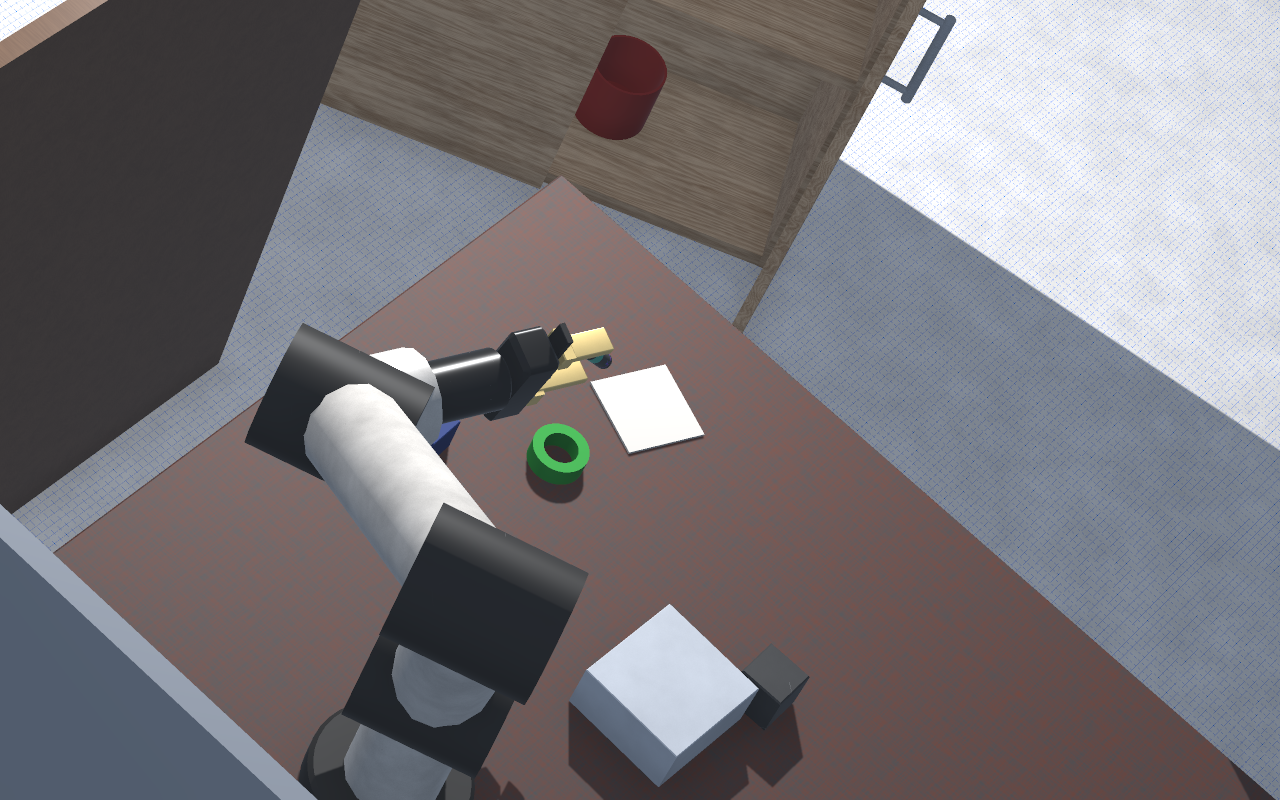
Pixel (x=408, y=15) from the tile at (x=647, y=409), distance?
(1) 0.4 m
(2) 0.9 m
(3) 0.2 m
2
Roughly how far is the box at (x=663, y=695) from the cube at (x=773, y=685) in the actual scene? Report lengths in metres. Roughly is fine.
0.1 m
Please determine how far apart pixel (x=59, y=695) and pixel (x=677, y=650) are.
(1) 0.4 m
(2) 0.7 m
(3) 0.2 m
2
Using depth, how far is pixel (x=903, y=294) from pixel (x=417, y=363)?
(1) 1.5 m
(2) 1.0 m
1
Depth to the tile at (x=647, y=409), please.
(1) 6.0 m
(2) 3.7 m
2
The cube at (x=773, y=685) — depth?
(1) 1.6 m
(2) 1.1 m
(3) 2.3 m
(4) 3.5 m
4
Quick one: depth of pixel (x=677, y=650)?
(1) 3.4 m
(2) 2.4 m
1
